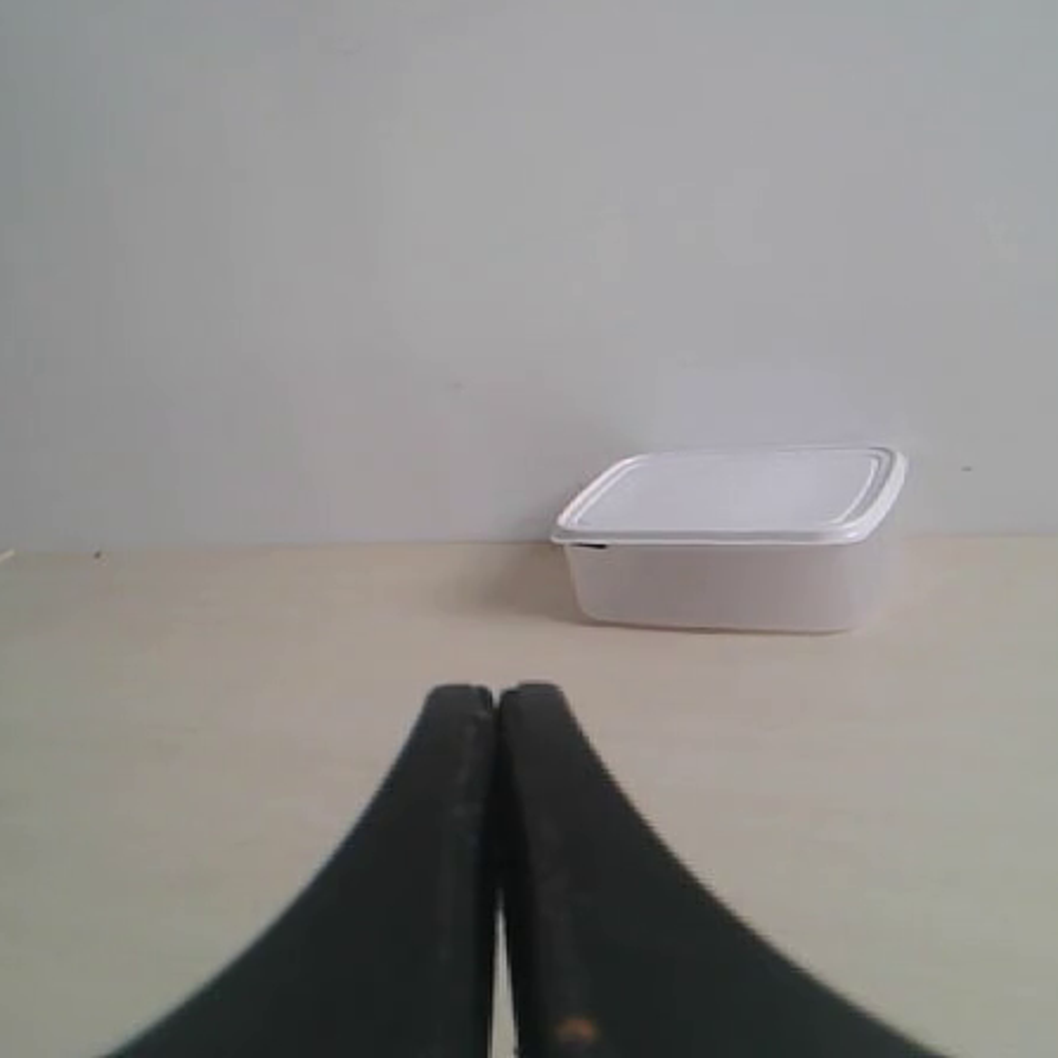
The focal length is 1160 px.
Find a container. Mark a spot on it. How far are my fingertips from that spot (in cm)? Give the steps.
Where the fingertips would meet: at (499, 771), depth ≈ 12.0 cm
Container: at (689, 538), depth ≈ 64.1 cm
Forward = object depth - fingertip depth = 64.1 - 12.0 = 52.1 cm
Right of the fingertips ≈ 11.2 cm
Down from the fingertips ≈ 1.9 cm
Straight-line distance = √(forward² + right² + down²) = √(52.1² + 11.2² + 1.9²) = 53.3 cm
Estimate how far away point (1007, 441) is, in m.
0.671
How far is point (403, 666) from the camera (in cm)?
69.7
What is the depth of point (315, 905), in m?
0.076
